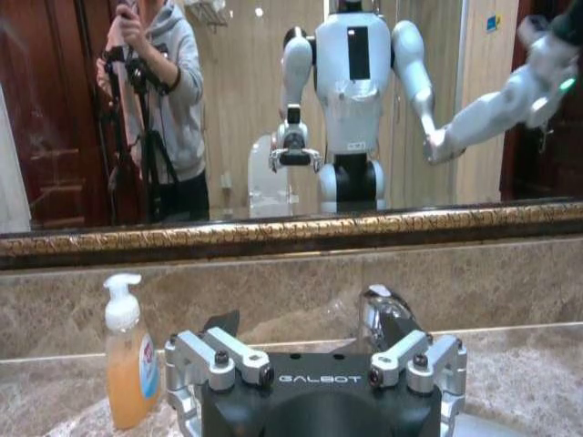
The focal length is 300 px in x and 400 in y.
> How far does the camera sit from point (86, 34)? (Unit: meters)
1.457m
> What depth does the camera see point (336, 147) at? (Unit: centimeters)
96.8cm
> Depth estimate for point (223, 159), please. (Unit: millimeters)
2534mm
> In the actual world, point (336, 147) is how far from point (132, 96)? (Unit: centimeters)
92.1cm
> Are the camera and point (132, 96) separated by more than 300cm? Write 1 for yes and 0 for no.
0
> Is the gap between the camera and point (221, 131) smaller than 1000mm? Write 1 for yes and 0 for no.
0
